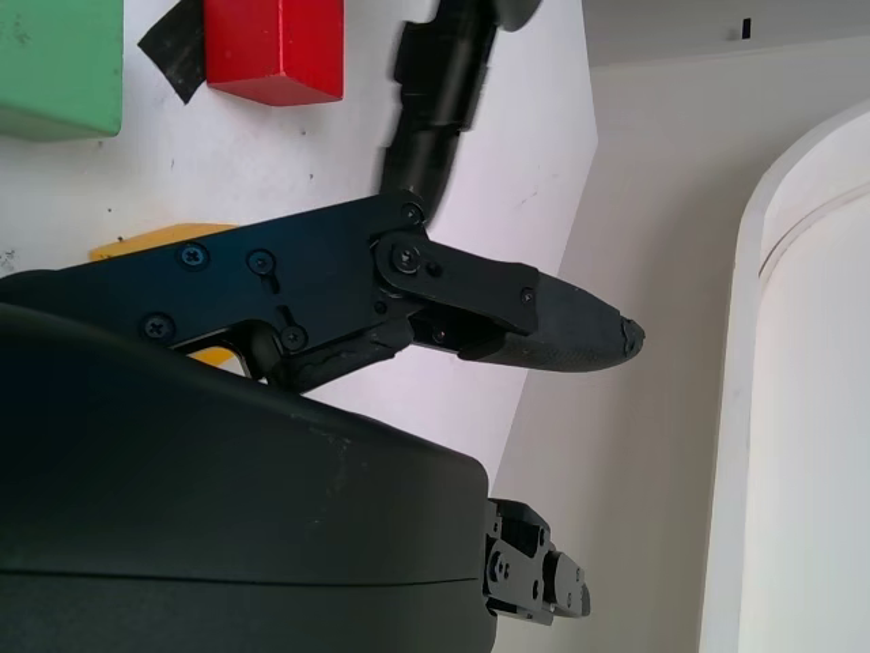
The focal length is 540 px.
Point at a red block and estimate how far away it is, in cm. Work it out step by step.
Location: (273, 51)
Edges: (207, 53), (343, 53)
Size in pixels = 343 - 207 = 136 px
Actual size ≈ 6.4 cm
Distance from the camera = focal length · actual size / size in pixels = 540 · 6.4 / 136 = 25.4 cm
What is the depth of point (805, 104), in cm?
86.5
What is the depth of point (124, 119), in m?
0.220
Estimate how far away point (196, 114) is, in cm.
24.9
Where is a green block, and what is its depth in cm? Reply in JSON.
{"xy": [61, 46], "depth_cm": 15.4}
